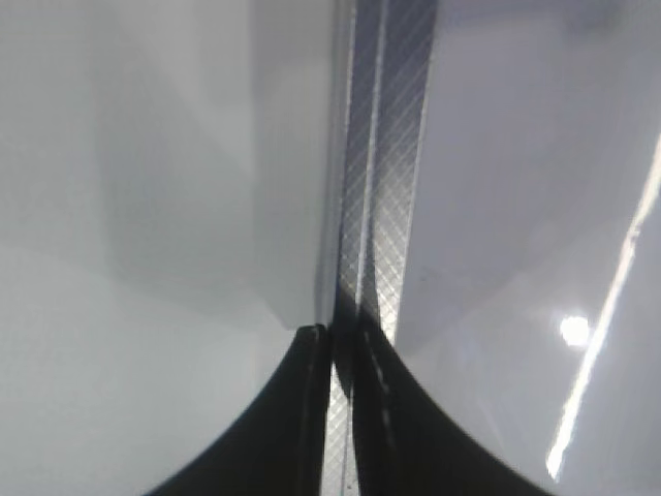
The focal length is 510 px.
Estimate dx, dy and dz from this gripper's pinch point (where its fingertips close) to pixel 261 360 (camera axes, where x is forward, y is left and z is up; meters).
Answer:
(0.028, 0.023, -0.002)

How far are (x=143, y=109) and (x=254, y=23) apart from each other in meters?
0.031

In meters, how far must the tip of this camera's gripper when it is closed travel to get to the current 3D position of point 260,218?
0.044

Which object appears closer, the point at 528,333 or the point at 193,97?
the point at 193,97

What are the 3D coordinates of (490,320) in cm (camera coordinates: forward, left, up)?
(14.1, -4.4, -2.5)

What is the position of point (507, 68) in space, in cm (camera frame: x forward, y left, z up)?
(11.3, -3.9, 3.6)

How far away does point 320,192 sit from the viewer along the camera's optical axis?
4.90 inches

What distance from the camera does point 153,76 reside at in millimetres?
109

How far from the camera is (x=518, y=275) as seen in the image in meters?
0.134

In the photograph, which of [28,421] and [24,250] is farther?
[28,421]

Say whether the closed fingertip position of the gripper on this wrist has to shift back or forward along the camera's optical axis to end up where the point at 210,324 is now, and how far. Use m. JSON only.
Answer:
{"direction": "forward", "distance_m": 0.020}

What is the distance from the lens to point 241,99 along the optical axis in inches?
4.45

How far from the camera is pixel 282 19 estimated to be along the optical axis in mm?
107

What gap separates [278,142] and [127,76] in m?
0.034

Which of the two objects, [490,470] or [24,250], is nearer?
[490,470]

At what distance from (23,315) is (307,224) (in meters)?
0.076

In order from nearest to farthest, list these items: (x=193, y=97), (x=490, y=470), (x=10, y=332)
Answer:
(x=490, y=470) < (x=193, y=97) < (x=10, y=332)

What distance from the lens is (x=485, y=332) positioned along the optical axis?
14.2cm

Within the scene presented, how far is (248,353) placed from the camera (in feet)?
0.479

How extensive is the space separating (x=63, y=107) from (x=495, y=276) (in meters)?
0.110

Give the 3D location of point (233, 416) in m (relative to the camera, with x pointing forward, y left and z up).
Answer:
(0.157, 0.030, -0.057)

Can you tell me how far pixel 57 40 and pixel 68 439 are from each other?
0.114m

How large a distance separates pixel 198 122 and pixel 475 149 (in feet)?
0.207

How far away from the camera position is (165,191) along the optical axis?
12.1 centimetres

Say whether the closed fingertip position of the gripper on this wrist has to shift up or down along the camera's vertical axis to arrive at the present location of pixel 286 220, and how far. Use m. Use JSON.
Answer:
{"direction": "up", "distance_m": 0.038}

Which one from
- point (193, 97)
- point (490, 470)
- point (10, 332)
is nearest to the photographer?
point (490, 470)

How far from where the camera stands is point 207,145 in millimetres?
117
